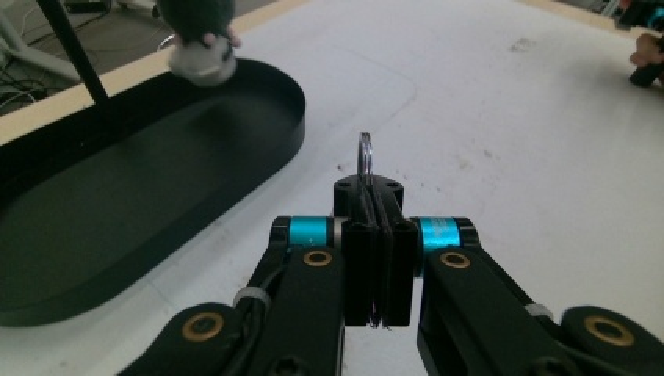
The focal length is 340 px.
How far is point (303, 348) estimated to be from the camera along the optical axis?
4.9 cm

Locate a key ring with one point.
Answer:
[364, 155]

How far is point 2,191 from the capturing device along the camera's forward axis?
0.267 metres

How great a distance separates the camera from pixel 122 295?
0.227 m

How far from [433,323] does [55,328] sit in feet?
0.813

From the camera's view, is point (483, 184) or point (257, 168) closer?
point (257, 168)

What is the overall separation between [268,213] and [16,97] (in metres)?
1.583

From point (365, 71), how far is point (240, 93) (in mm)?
149

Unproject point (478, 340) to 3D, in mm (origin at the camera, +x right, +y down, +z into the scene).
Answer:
(22, 23, 51)

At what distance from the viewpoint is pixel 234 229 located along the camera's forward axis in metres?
0.263

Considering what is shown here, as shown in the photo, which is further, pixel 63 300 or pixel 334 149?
pixel 334 149

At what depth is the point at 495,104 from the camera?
0.380 meters

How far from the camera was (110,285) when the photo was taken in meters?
0.217

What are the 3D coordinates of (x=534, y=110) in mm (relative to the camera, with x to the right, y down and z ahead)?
(226, -86, 377)

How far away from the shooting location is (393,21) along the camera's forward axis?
1.606ft

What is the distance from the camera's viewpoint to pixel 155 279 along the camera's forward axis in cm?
23.5

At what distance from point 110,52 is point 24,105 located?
44.4 centimetres
